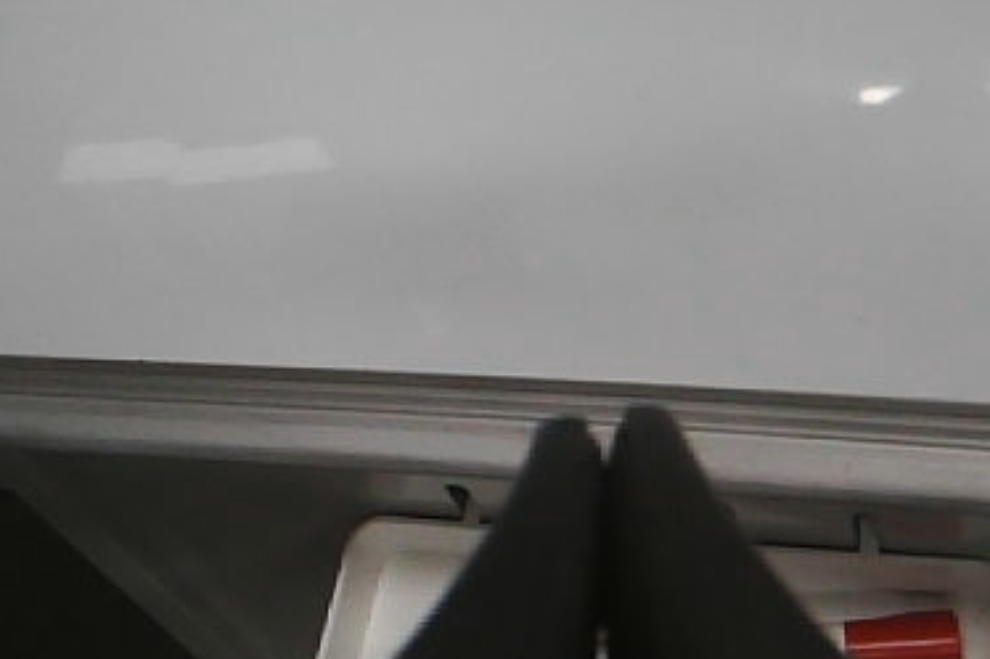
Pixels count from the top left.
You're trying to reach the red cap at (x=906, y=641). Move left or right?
Right
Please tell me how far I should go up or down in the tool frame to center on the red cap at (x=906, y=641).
18.3 cm down
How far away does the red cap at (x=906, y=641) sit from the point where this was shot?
36.4 cm
